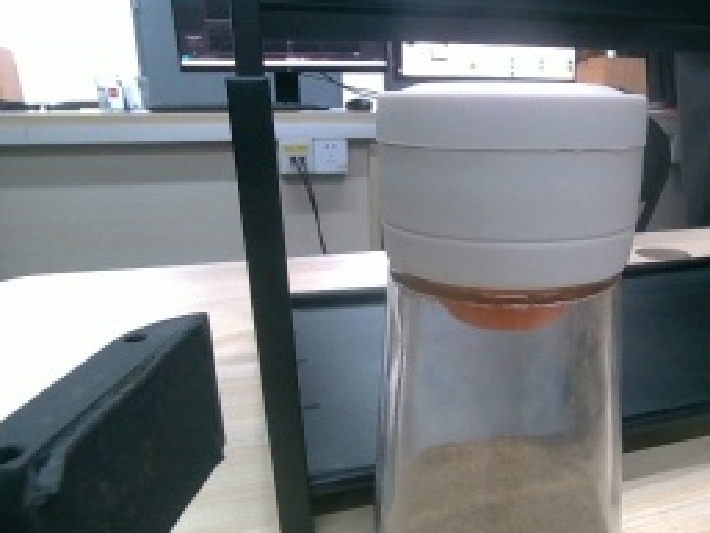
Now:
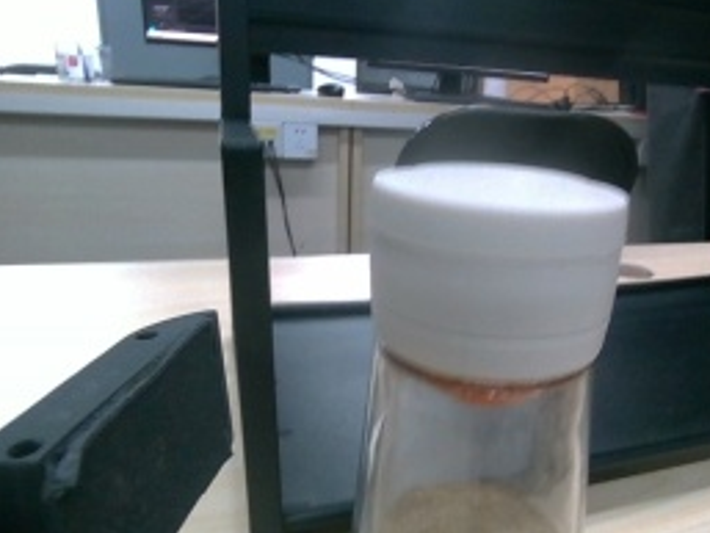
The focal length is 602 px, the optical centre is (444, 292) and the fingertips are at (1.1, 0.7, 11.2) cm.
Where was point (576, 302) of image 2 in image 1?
[597, 200]
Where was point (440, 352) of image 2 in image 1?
[453, 262]
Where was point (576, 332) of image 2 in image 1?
[598, 235]
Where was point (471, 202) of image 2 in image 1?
[475, 93]
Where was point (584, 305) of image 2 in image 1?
[606, 205]
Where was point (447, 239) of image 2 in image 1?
[454, 135]
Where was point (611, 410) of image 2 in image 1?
[650, 378]
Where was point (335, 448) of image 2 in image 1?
[364, 420]
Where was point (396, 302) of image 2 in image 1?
[404, 215]
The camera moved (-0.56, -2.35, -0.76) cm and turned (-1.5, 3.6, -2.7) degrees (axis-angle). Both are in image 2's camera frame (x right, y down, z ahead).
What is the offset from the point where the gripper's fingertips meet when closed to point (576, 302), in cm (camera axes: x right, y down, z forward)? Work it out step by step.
Same point in image 1: (597, 200)
Lens distortion: small
Corrected for the turn = (597, 200) rotated by (1.5, -3.6, 2.7) degrees = (562, 192)
Parallax in y = 192 − 302 = -110 px
Pixels from centre = 192 − 292 = -100 px
Depth = (focal length × move down − pixels from centre × move ahead) ÷ parallax = (602 × (-2.35) − (-100) × (-0.76)) ÷ (-110) = (-1414.7 − 76) ÷ (-110) = -1490.7 ÷ (-110) = 13.6 cm
Right of the camera = (x − centre x) × depth ÷ focal length = (576 − 444) × 13.6 ÷ 602 = 3.0 cm
Down from the camera = (y − centre y) × depth ÷ focal length = (302 − 292) × 13.6 ÷ 602 = 0.2 cm
Offset = (right, down, depth) − fingertips = (3.0, 0.2, 13.6) − (1.1, 0.7, 11.2) = (1.9, -0.5, 2.4) cm
Would closing now pinch that exact spot? no
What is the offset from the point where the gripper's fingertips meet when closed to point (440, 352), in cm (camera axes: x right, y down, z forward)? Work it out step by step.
Same point in image 1: (453, 262)
Lens distortion: small
Corrected for the turn = (453, 262) rotated by (1.5, -3.6, 2.7) degrees = (417, 246)
Parallax in y = 246 − 352 = -106 px
Pixels from centre = 246 − 292 = -46 px
Depth = (focal length × move down − pixels from centre × move ahead) ÷ parallax = (602 × (-2.35) − (-46) × (-0.76)) ÷ (-106) = (-1414.7 − 34.96) ÷ (-106) = -1449.66 ÷ (-106) = 13.7 cm
Right of the camera = (x − centre x) × depth ÷ focal length = (440 − 444) × 13.7 ÷ 602 = -0.1 cm
Down from the camera = (y − centre y) × depth ÷ focal length = (352 − 292) × 13.7 ÷ 602 = 1.4 cm
Offset = (right, down, depth) − fingertips = (-0.1, 1.4, 13.7) − (1.1, 0.7, 11.2) = (-1.2, 0.7, 2.5) cm
Would closing now pinch that exact spot? no
